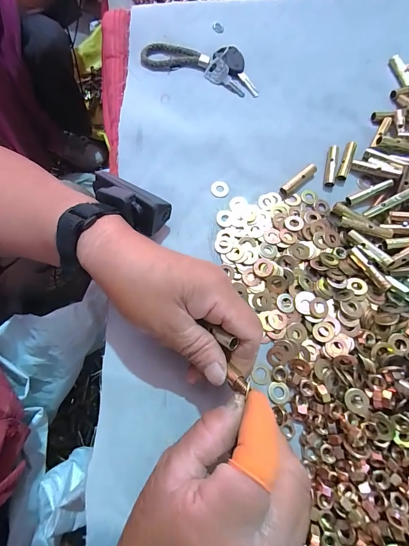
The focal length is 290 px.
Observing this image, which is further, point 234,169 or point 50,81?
point 50,81

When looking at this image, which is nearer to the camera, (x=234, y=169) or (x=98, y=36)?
(x=234, y=169)

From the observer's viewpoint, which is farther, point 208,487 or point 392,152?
point 392,152

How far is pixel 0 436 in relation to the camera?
0.24 m

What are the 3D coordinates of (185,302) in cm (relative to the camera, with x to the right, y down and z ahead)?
(-1.3, 1.8, 18.8)

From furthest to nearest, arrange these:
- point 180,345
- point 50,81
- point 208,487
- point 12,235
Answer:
point 50,81 → point 12,235 → point 180,345 → point 208,487

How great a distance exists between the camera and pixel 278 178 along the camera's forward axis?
293 mm

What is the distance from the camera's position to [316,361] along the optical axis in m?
0.25

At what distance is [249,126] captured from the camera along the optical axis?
30.6 cm

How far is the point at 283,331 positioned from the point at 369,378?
6.9 cm

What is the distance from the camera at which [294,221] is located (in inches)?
10.89

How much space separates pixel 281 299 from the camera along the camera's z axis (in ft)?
0.85

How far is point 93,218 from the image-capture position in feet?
0.66

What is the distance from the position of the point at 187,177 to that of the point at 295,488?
0.813ft

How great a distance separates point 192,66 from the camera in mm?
314

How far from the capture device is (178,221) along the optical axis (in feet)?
0.90

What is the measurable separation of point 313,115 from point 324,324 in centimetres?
22.6

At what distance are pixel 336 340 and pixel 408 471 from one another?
9.6cm

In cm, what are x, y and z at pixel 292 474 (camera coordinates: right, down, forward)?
(4.3, 10.1, 15.9)

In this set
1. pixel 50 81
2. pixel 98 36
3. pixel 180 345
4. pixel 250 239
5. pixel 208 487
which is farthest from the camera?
pixel 98 36

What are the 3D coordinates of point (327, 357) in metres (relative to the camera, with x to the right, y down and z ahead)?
(0.096, 0.065, 0.244)

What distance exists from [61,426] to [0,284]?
364 millimetres

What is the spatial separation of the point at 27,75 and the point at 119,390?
2.487ft
